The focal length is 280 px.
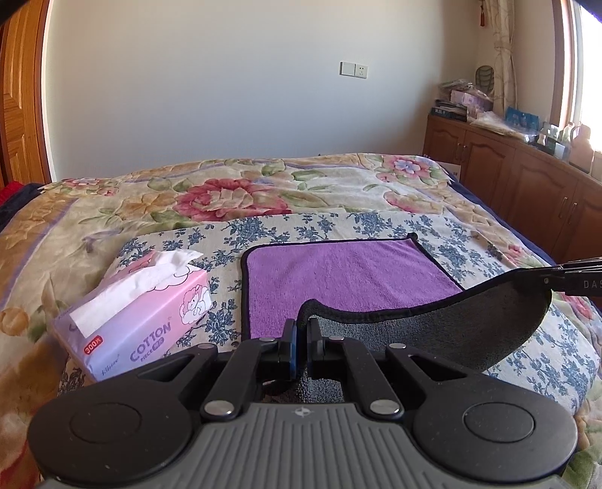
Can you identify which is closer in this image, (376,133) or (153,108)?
(153,108)

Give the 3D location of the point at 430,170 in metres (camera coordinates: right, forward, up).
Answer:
(0.461, 0.906, 0.324)

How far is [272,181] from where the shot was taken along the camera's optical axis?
73.0 centimetres

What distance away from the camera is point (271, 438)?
0.05 m

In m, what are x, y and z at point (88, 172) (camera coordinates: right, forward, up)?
(-1.324, 1.282, 0.539)

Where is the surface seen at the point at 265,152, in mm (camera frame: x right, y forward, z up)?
(-221, 1537, 627)

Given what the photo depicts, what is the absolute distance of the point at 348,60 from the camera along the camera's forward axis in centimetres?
131.3

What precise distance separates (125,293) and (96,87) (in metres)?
1.66

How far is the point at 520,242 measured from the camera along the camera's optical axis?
1.834ft

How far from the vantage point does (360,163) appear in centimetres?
88.4

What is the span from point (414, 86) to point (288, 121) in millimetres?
875

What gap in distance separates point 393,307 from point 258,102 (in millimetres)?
1447

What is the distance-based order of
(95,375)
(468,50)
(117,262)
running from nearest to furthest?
1. (95,375)
2. (117,262)
3. (468,50)

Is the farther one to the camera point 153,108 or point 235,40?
point 153,108

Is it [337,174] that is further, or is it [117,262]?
[337,174]

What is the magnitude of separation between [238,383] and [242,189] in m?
0.65

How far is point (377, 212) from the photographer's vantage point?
535 millimetres

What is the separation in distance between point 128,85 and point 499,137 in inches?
78.36

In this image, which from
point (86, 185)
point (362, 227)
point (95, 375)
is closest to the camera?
point (95, 375)

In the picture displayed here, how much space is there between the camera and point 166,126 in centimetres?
129.7

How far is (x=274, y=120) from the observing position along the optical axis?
1444 millimetres

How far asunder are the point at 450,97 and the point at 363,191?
1403mm

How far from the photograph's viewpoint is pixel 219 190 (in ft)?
2.17
